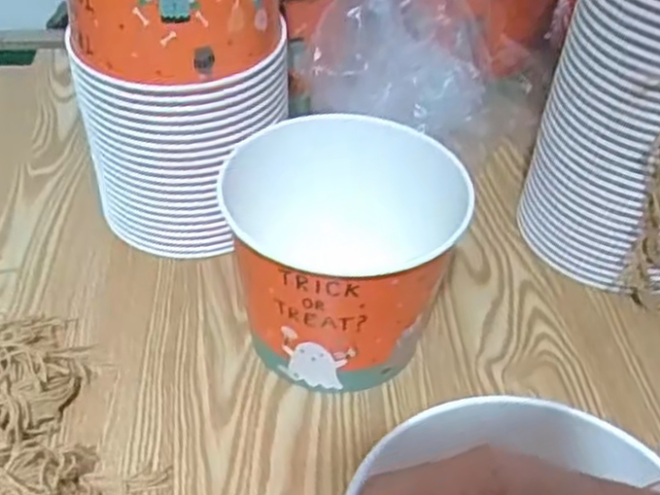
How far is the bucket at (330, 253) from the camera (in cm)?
53.1
